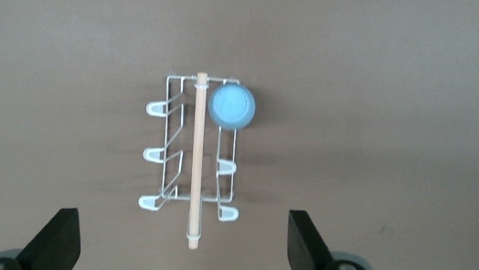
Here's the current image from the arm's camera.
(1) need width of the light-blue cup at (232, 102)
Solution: I'd put it at 65 mm.
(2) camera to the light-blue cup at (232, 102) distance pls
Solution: About 501 mm.
